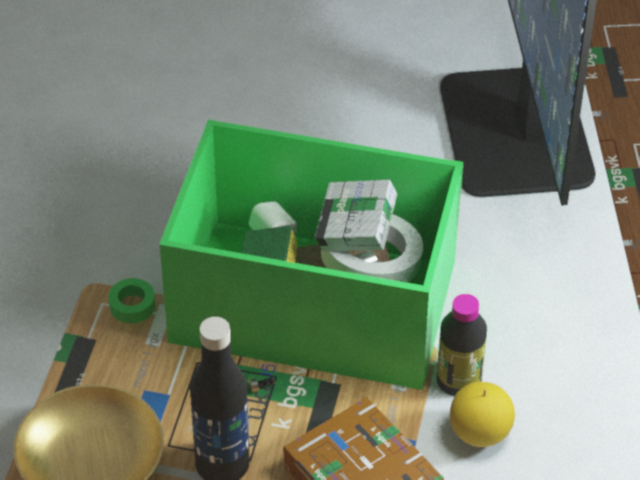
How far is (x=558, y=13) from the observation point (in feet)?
7.17

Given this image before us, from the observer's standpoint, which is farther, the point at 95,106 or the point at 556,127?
the point at 95,106

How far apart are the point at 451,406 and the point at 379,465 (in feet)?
0.36

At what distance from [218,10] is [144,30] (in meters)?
0.11

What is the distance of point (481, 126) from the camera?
99.40 inches

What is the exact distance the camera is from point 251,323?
2237 mm

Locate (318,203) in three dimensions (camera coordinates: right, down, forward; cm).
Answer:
(-0.2, -4.3, 235.3)

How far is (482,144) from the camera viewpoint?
250.3cm

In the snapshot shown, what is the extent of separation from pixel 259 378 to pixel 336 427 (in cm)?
13.4

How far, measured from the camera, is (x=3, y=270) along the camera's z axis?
2373 millimetres

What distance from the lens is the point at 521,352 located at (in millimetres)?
2291

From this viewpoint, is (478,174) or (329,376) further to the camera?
(478,174)

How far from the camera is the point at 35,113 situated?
2.55 meters

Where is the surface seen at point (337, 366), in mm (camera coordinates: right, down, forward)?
(20, 143, 2258)

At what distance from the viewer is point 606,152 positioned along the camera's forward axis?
11.001 feet

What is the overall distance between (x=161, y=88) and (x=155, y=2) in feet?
0.56

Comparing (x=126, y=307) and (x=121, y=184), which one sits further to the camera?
(x=121, y=184)
